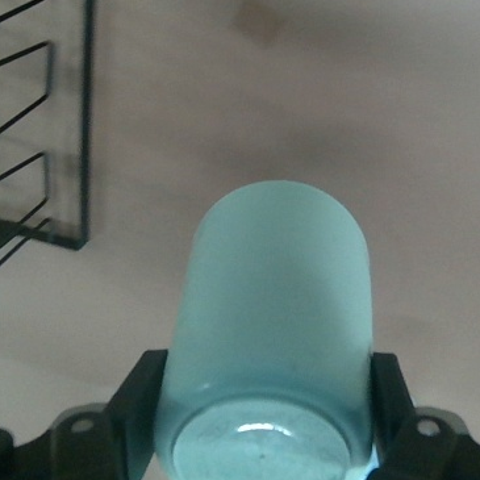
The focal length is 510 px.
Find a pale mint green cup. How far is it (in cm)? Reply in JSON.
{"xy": [264, 422], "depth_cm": 11.9}
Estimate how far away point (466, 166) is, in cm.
36.1
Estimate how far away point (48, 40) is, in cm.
35.3
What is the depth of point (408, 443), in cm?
10.7
